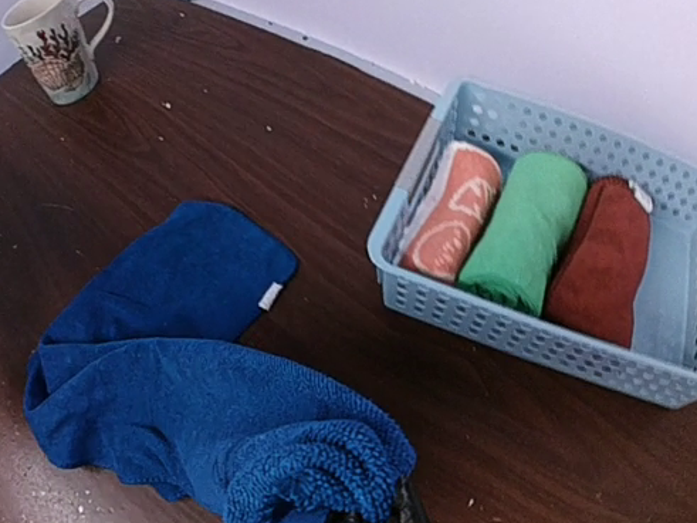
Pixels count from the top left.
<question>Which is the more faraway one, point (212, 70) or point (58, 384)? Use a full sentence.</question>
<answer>In this photo, of point (212, 70) and point (58, 384), the more distant one is point (212, 70).</answer>
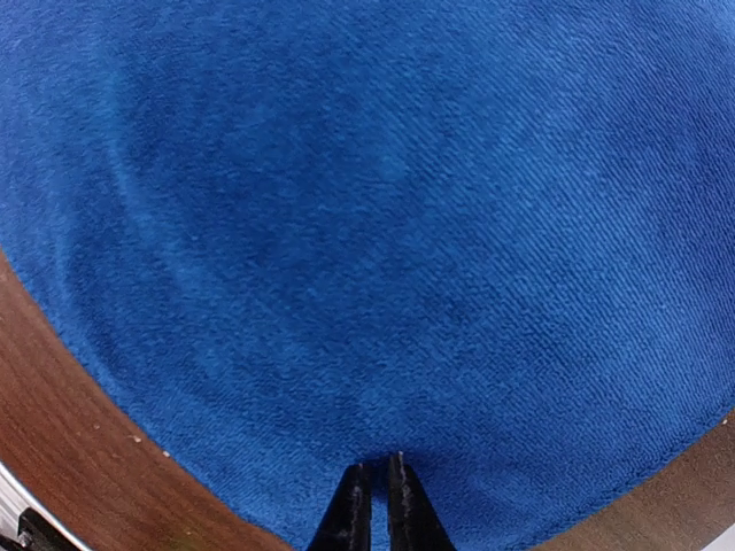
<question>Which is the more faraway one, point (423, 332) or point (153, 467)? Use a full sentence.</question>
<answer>In this photo, of point (423, 332) and point (153, 467), the more distant one is point (153, 467).</answer>
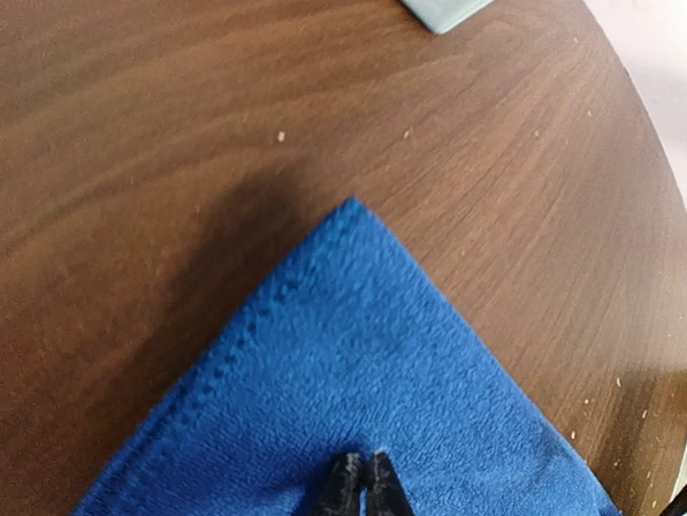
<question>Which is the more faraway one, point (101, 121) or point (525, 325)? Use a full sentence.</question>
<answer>In this photo, of point (101, 121) and point (525, 325), the more distant one is point (525, 325).</answer>
